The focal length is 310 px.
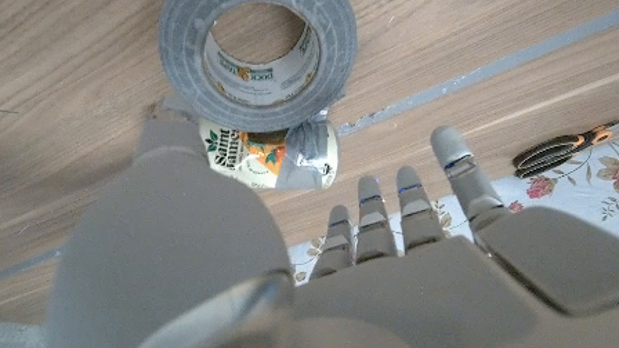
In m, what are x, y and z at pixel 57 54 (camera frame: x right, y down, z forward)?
(-0.194, -0.084, 0.237)

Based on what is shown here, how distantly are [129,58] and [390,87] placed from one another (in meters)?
0.242

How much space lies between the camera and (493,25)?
0.945 feet

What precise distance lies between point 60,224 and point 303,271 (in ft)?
1.259

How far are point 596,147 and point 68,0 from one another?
2.234ft

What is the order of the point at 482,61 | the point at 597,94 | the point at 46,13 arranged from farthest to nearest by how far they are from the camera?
the point at 597,94 → the point at 482,61 → the point at 46,13

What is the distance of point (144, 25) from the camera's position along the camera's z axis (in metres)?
0.232

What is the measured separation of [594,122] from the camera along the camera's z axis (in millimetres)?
437

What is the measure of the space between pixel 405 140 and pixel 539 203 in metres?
0.262

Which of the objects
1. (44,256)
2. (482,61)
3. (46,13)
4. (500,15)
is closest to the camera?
(46,13)

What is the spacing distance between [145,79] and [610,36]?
0.459 meters

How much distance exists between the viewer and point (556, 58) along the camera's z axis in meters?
0.336

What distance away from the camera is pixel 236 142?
0.261 meters

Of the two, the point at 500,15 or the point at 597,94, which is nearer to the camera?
the point at 500,15

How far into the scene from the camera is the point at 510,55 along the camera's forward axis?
1.053 feet

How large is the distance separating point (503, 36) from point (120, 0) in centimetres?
32.8

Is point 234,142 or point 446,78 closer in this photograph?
point 234,142

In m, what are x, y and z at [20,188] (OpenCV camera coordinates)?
(-0.330, 0.016, 0.347)

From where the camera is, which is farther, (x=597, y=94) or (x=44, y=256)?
(x=44, y=256)

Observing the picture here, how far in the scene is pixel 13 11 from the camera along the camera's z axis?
0.210 metres

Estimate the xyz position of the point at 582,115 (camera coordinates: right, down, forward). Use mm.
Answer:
(369, -72, 420)

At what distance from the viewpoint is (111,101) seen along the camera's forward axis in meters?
0.278

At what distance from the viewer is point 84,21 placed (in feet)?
0.729
